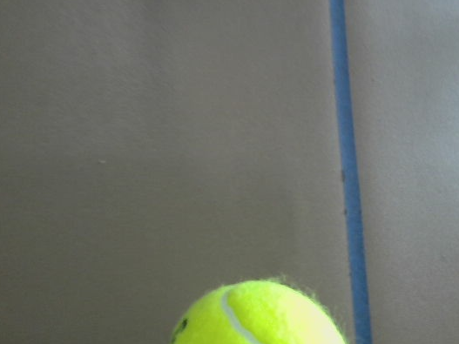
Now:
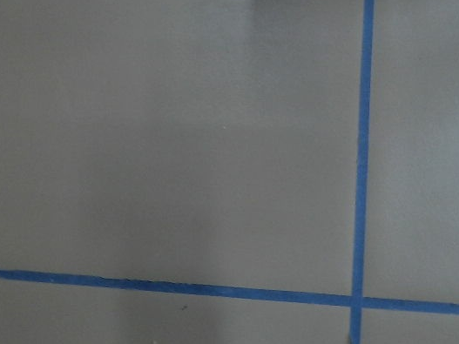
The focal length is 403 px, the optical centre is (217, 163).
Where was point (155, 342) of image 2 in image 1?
out of view
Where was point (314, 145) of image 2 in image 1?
[274, 189]
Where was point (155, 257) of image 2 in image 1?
out of view
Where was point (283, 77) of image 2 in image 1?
[209, 67]
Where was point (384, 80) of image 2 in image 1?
[368, 74]
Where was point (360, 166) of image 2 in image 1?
[350, 220]
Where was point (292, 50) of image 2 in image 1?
[220, 18]
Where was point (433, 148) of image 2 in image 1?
[446, 180]
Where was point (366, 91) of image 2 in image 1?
[344, 91]
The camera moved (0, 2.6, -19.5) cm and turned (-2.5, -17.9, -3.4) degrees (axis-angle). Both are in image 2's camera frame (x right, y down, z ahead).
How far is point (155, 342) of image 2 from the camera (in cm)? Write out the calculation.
Same point in image 1: out of view, so can't triangulate
Depth by eye ~ 37.4 cm
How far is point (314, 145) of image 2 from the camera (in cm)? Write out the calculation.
Same point in image 1: (274, 189)
Lens distortion: small
Without the rotation = (274, 189) rotated by (2.5, 17.9, 3.4) degrees = (411, 181)
Parallax in x = 411 - 314 = 97 px
Pixels from centre = 411 - 217 = 194 px
Depth = (focal length * move right - pixels from centre * move ahead) / parallax = (403 * 0 - 194 * (-19.5)) / 97 = (0 - (-3783)) / 97 = 3783 / 97 = 39.0 cm
